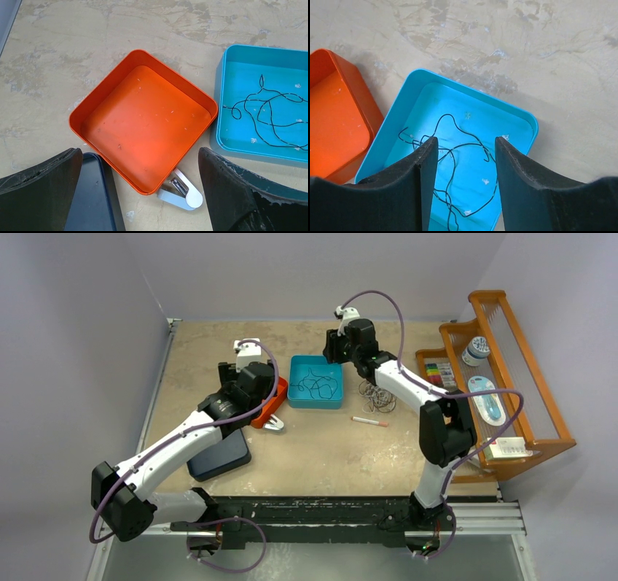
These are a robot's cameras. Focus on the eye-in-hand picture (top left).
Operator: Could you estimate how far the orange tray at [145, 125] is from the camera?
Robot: 15.0 inches.
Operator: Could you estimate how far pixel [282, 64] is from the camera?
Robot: 15.3 inches.
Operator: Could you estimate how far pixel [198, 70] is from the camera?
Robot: 16.1 inches.
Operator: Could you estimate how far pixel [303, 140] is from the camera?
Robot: 14.0 inches.
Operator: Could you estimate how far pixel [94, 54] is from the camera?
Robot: 17.1 inches.
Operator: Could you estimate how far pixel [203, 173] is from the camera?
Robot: 5.4 inches.
